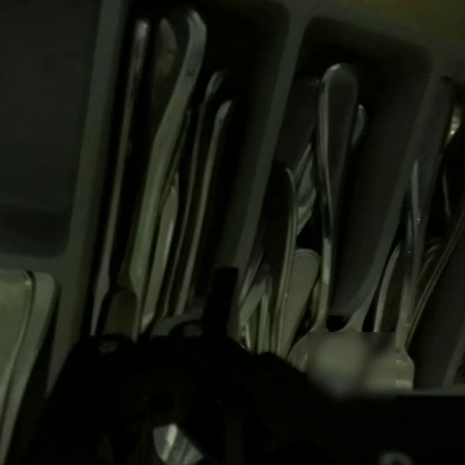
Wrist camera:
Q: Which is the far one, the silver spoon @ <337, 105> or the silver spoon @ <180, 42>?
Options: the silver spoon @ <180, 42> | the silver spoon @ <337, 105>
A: the silver spoon @ <337, 105>
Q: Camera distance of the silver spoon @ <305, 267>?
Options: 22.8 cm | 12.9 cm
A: 22.8 cm
